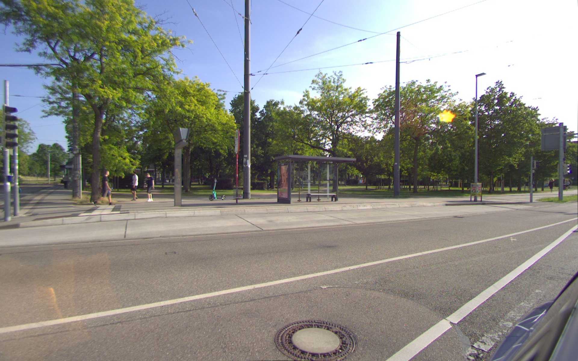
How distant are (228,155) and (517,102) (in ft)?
123

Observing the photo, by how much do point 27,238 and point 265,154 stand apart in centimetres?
4100

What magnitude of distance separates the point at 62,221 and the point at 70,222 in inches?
9.3

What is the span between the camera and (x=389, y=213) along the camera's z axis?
43.0 ft

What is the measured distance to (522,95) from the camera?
109 ft

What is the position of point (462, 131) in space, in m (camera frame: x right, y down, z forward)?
(20.21, -4.98, 34.04)

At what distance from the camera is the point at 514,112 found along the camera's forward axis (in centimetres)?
3227

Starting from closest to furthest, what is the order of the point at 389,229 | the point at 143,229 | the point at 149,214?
the point at 143,229 < the point at 389,229 < the point at 149,214

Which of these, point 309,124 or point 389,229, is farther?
point 309,124

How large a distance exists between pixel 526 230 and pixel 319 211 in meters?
7.22

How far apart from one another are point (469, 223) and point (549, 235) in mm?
2441

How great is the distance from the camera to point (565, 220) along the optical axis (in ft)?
38.9

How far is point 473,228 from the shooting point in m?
9.63

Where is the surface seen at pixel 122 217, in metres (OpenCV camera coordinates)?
(-5.49, 1.31, 10.07)

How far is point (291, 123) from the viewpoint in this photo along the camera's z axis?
3364 cm

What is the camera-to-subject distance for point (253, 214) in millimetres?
11782

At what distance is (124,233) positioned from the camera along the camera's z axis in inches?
315

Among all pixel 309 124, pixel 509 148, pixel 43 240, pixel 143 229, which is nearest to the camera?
pixel 43 240

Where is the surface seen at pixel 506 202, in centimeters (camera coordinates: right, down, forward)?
(1517, 167, 2052)

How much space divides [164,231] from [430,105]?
103ft

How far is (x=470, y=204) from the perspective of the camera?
18298mm

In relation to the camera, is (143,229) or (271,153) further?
(271,153)

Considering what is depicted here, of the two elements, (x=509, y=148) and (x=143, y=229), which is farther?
(x=509, y=148)
